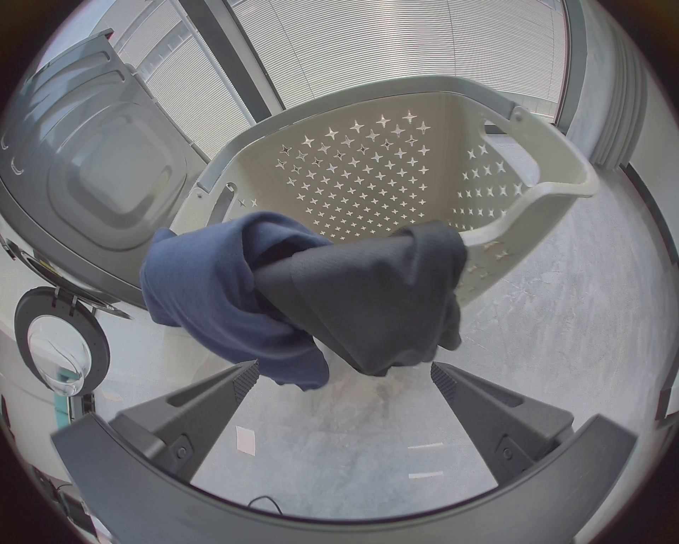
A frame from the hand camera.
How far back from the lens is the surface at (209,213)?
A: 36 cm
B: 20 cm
B
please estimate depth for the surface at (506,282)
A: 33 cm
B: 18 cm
A
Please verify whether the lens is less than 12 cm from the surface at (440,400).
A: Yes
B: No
B
